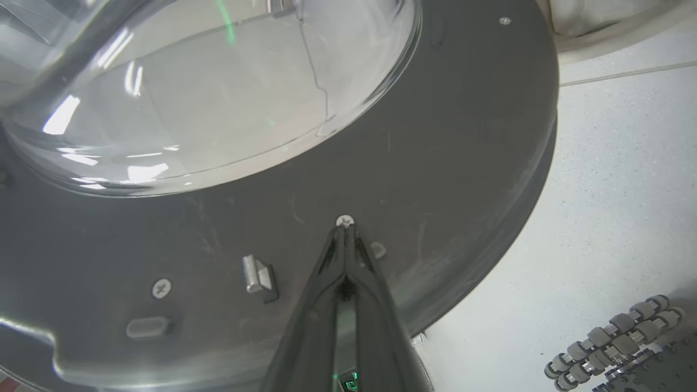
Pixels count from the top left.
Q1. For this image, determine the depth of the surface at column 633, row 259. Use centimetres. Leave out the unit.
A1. 38.2

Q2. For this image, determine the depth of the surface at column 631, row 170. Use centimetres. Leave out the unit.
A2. 37.5

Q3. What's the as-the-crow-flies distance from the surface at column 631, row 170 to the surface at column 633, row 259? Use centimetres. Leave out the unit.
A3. 13.6

